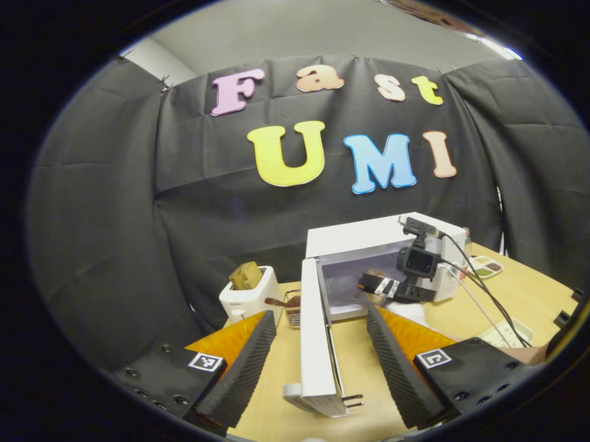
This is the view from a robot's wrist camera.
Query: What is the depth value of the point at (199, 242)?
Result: about 32.0 in
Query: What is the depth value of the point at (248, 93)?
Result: about 32.3 in
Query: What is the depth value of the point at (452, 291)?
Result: about 17.1 in
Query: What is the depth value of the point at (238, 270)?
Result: about 22.8 in
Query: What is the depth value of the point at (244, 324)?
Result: about 4.5 in
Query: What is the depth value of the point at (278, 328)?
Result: about 21.6 in
